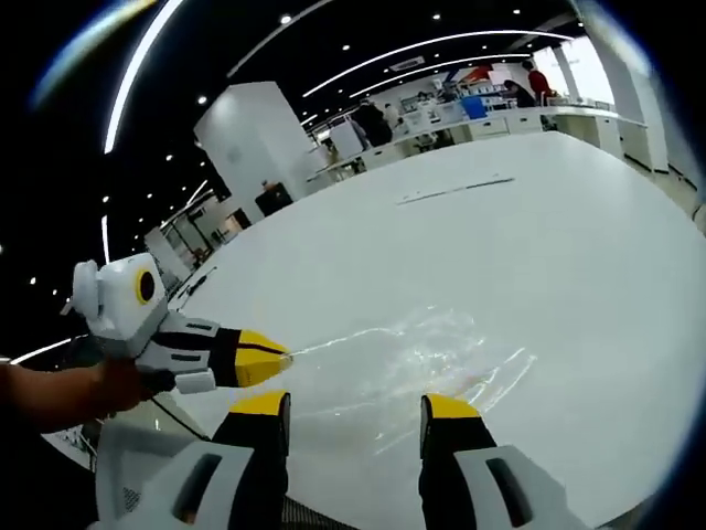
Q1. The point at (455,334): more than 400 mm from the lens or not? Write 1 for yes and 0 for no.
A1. 0

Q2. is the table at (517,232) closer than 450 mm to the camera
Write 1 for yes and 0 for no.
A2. 1

